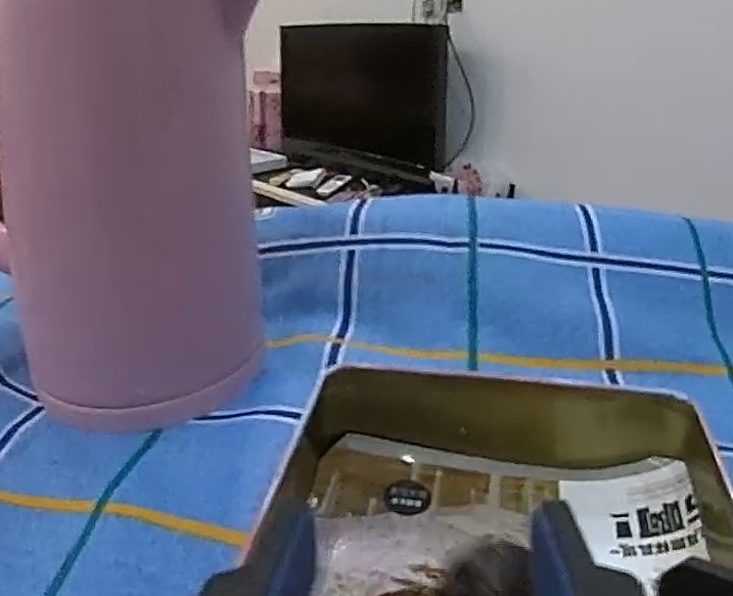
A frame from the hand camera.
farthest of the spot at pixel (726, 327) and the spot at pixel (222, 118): the spot at pixel (726, 327)
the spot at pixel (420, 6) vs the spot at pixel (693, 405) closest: the spot at pixel (693, 405)
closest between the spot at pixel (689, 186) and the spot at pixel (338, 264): the spot at pixel (338, 264)
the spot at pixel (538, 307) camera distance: 14 inches
